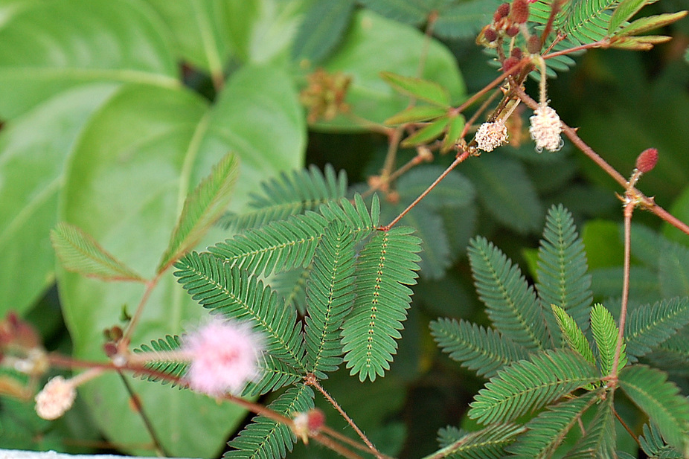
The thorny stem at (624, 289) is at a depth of 22.1 centimetres.
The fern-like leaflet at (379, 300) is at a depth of 22.5 centimetres.
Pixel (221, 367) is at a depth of 18.4 centimetres.
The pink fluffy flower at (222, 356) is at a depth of 18.4 centimetres.
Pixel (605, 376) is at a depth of 21.5 centimetres.
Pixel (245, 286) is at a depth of 22.8 centimetres.
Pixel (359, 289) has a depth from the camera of 23.0 centimetres.
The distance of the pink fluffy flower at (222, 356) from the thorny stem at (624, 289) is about 11.0 centimetres.
